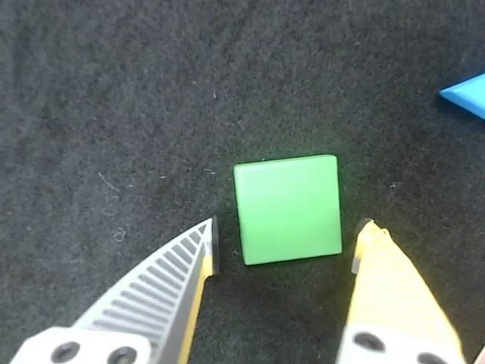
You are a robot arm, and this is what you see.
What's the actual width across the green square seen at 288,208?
~3.8 centimetres

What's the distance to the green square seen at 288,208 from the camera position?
~12.7 centimetres

